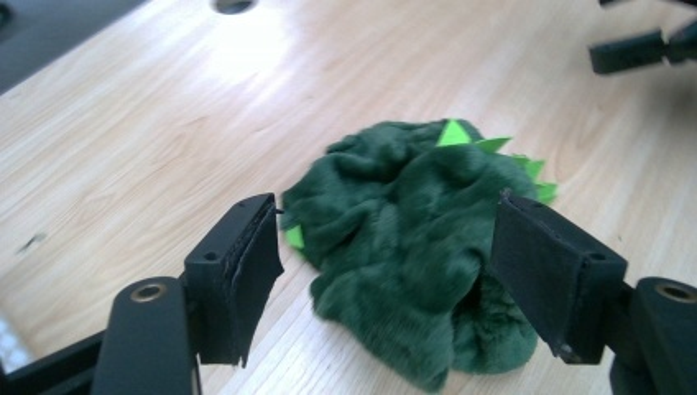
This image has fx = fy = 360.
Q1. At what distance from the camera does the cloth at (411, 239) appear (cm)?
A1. It's 20.6 centimetres away.

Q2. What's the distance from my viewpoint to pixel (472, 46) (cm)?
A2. The camera is 34.3 centimetres from pixel (472, 46).

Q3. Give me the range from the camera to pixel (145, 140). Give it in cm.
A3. That's 30.9 centimetres.

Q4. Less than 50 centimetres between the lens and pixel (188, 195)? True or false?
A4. true

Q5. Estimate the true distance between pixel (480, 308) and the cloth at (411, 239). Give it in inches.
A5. It comes to 2.2 inches.

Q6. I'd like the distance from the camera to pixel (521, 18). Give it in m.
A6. Estimated at 0.359 metres.

